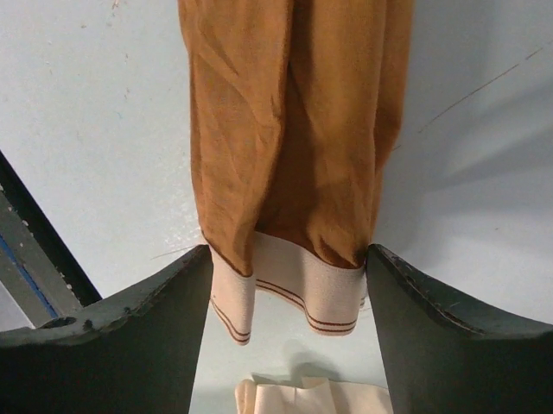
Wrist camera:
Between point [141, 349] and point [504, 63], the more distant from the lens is point [504, 63].
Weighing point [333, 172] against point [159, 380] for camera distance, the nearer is point [159, 380].
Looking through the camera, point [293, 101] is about 13 centimeters away.
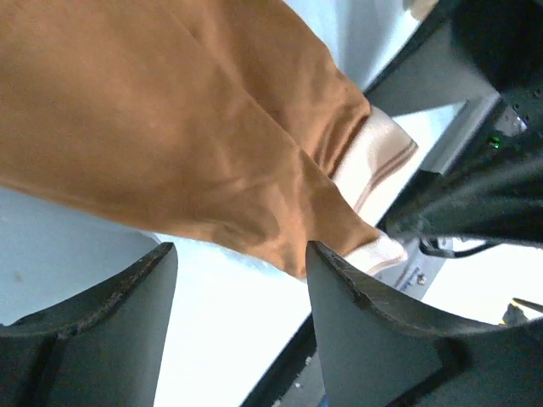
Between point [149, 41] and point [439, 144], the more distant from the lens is point [439, 144].
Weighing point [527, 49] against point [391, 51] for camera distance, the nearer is point [527, 49].
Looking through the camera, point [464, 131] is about 34 centimeters away.
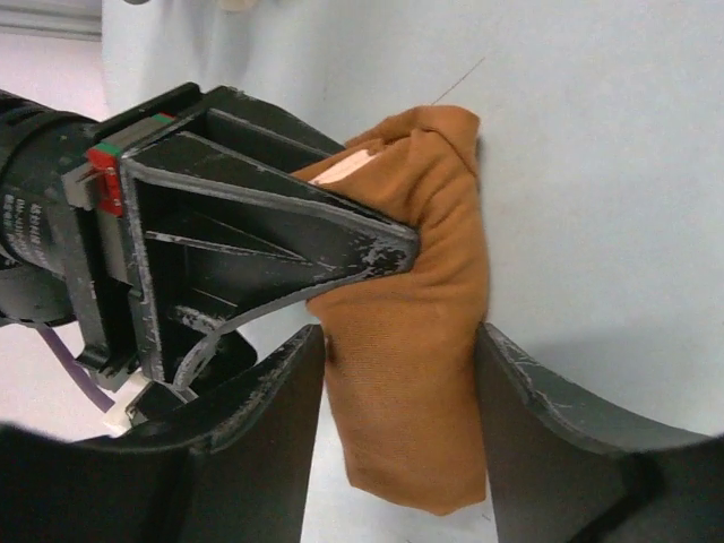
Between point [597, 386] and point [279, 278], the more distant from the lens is point [279, 278].
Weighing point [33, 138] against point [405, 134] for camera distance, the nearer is point [405, 134].
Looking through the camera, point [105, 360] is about 18 centimeters away.
